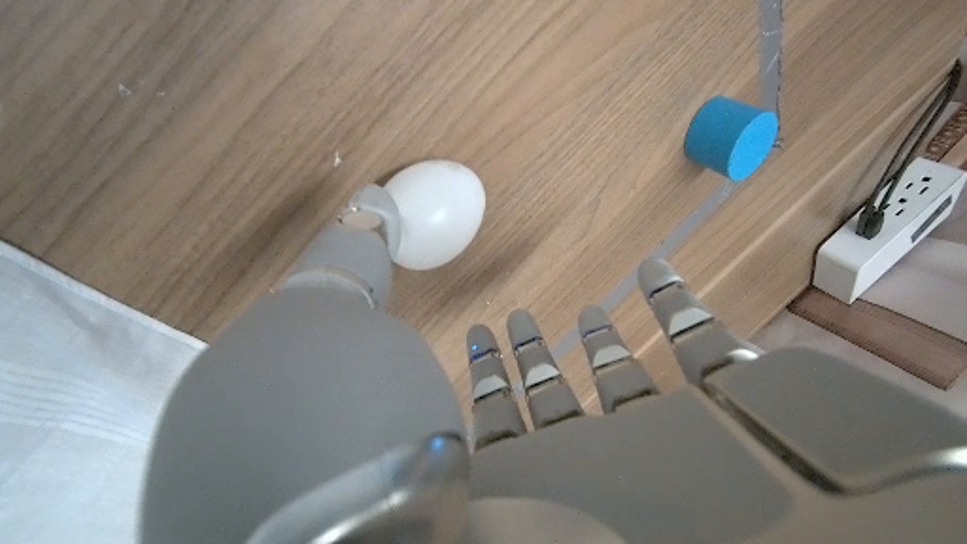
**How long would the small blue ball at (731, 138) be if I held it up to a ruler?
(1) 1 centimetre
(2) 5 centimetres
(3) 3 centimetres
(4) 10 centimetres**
(2) 5 centimetres

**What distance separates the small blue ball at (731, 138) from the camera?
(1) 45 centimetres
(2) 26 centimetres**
(2) 26 centimetres

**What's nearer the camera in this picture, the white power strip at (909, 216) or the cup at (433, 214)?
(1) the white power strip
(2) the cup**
(2) the cup

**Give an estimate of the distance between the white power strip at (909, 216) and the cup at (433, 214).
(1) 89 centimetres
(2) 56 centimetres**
(2) 56 centimetres

